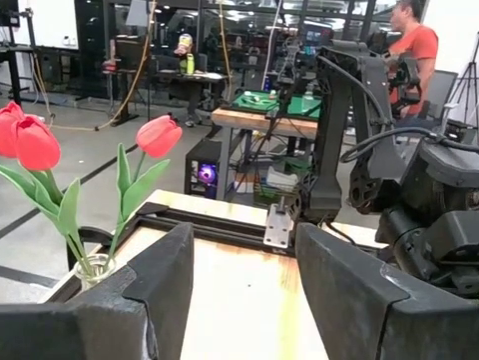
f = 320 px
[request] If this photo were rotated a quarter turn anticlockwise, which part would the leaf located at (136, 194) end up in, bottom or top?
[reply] bottom
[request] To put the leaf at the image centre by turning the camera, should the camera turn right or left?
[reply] left
